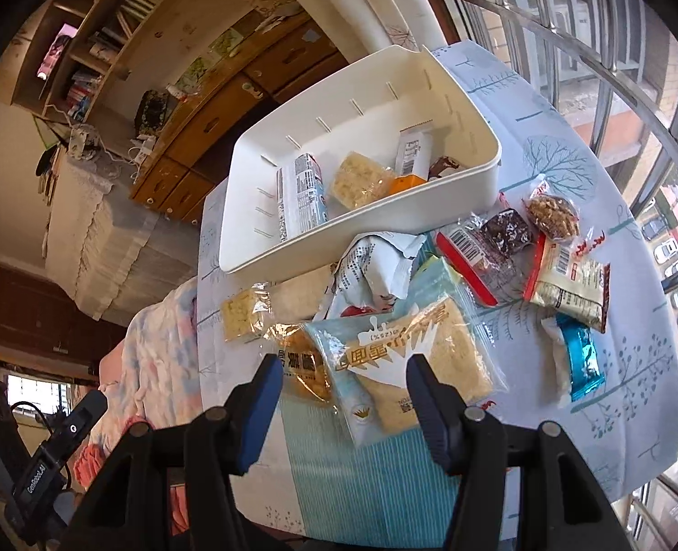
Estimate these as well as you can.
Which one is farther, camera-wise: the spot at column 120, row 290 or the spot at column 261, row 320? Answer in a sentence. I'd go with the spot at column 120, row 290.
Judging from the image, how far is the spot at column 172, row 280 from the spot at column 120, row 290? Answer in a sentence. It's about 48.1 cm.
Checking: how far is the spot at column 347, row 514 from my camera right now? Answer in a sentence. The spot at column 347, row 514 sits about 23.2 cm away.
